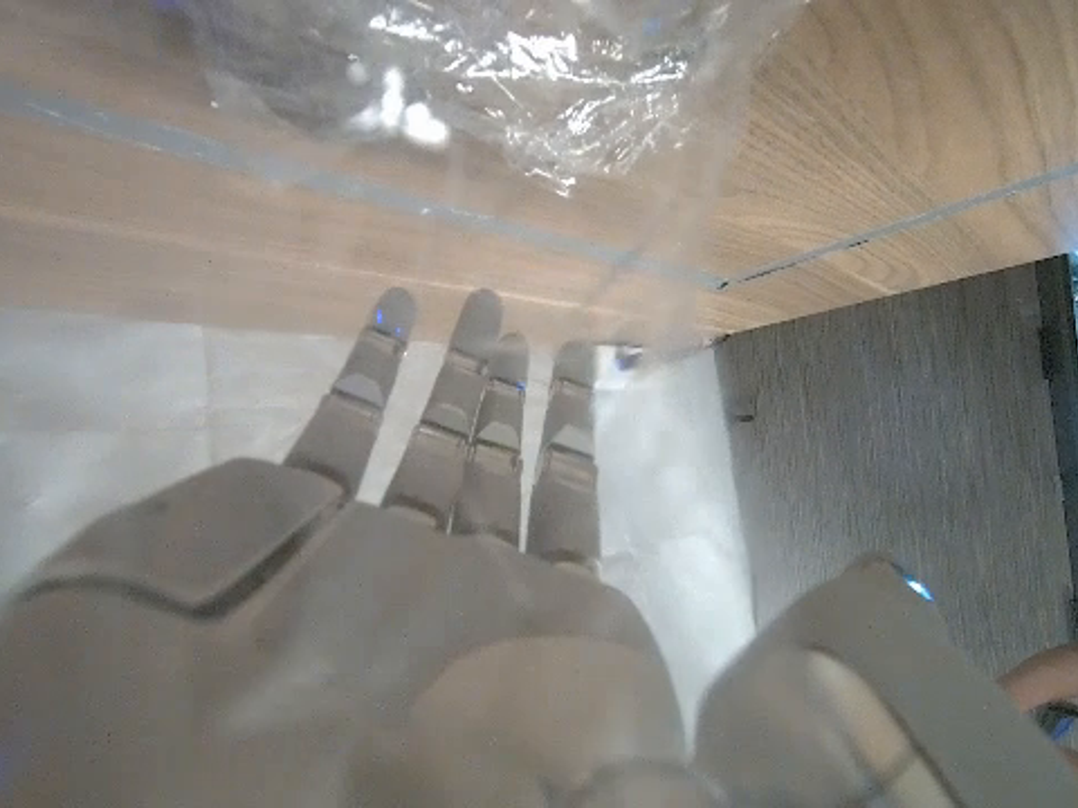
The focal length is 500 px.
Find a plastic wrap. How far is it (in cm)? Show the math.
Location: (569, 79)
Edges: (218, 94), (717, 94)
Span in pixels = 717 − 218 = 499 px
Actual span ≈ 17.1 cm
Distance = focal length × actual span / span in pixels = 500 × 17.1 / 499 = 17.1 cm
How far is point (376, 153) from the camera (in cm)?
20.3
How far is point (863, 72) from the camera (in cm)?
18.1
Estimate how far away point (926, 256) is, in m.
0.40
